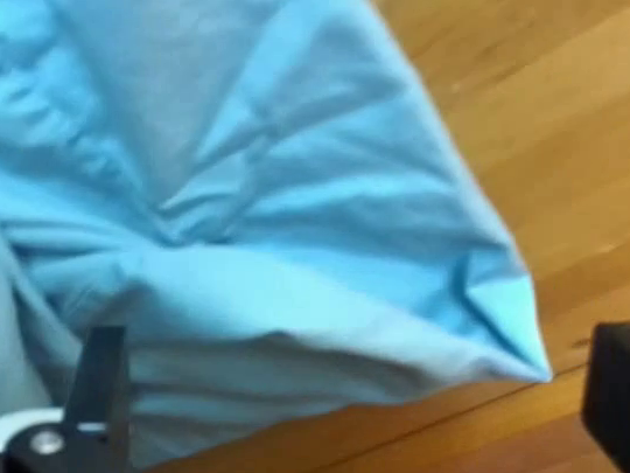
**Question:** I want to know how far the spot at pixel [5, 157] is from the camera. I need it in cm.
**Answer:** 25.6

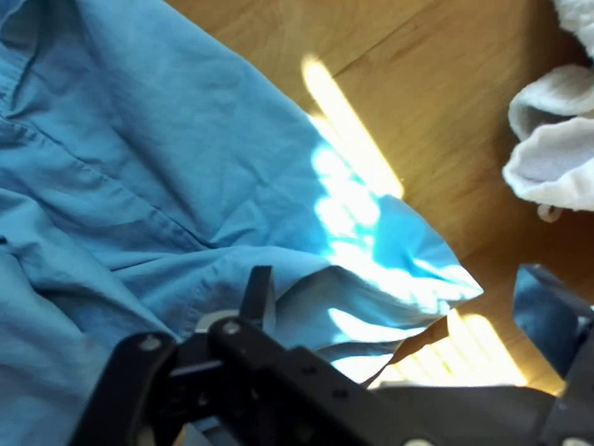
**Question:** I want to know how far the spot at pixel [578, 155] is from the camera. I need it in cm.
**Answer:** 21.0

